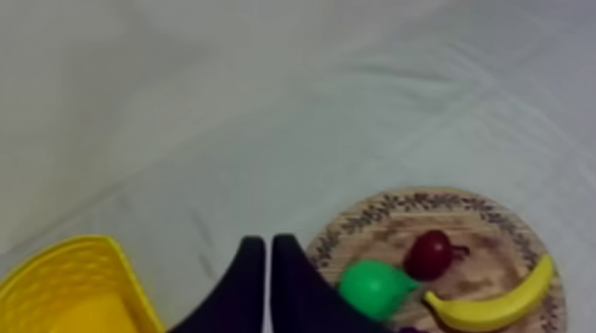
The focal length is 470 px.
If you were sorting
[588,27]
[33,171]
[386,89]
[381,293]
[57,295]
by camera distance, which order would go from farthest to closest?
[588,27] → [386,89] → [33,171] → [57,295] → [381,293]

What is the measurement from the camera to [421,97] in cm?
71.0

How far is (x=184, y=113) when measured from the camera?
0.651m

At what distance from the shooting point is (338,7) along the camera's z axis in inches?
27.58

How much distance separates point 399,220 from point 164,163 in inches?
13.57

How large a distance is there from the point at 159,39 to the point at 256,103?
0.204 metres

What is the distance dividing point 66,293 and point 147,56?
0.316 m

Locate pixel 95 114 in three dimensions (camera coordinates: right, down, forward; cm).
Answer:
(-25.9, -6.6, 56.4)

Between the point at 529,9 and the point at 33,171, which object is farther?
the point at 529,9

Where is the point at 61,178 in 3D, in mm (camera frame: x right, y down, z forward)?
(-322, 17, 586)

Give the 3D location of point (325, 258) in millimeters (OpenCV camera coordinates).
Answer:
(33, 108, 550)

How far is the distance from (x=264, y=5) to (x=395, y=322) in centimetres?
44.1

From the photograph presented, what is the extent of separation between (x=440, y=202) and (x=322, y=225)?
0.502 ft

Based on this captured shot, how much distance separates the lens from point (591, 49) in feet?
2.485

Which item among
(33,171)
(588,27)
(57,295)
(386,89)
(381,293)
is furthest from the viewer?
(588,27)

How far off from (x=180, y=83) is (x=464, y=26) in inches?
20.96

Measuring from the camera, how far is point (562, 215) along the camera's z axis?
556mm

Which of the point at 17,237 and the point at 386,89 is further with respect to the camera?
the point at 386,89

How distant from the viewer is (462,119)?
0.674 meters

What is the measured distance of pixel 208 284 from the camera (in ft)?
1.807

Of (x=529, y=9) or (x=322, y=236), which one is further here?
(x=529, y=9)

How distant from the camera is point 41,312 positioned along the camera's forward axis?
0.494m

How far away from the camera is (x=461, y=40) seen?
791mm
